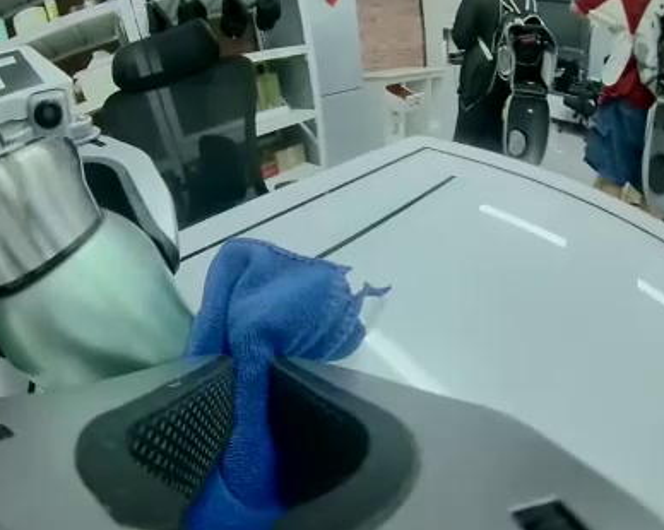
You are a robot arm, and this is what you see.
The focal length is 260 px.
Q1. Is distance camera to the blue cloth at 264,339 smaller than 50 mm?
A1. Nope.

Q2. What is the direct line distance between the blue cloth at 264,339 and point 127,117? [millimetres]
A2. 886 mm.

Q3. Which is further off, point 40,79 or point 337,100?
A3. Point 337,100.

